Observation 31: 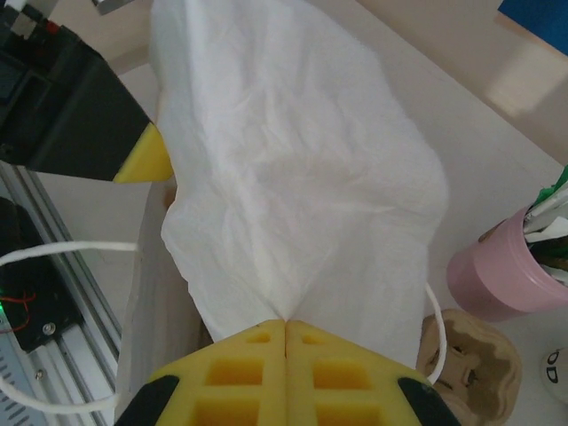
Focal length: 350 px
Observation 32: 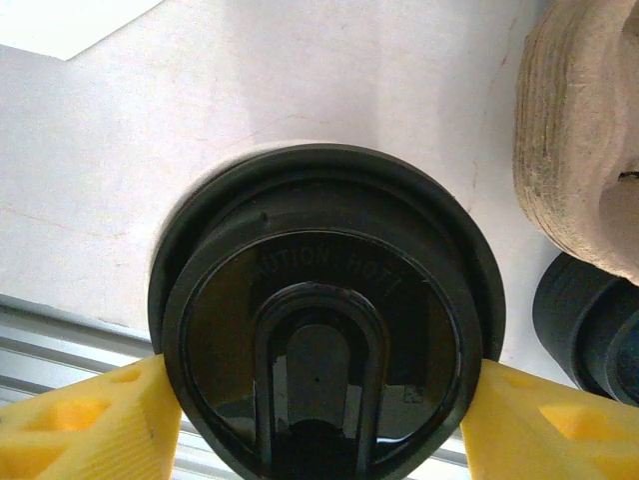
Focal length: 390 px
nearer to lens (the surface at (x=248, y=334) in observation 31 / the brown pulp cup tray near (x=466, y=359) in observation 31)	The surface at (x=248, y=334) in observation 31
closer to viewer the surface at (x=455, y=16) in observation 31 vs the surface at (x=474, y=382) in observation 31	The surface at (x=474, y=382) in observation 31
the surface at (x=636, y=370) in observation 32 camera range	17.3 cm
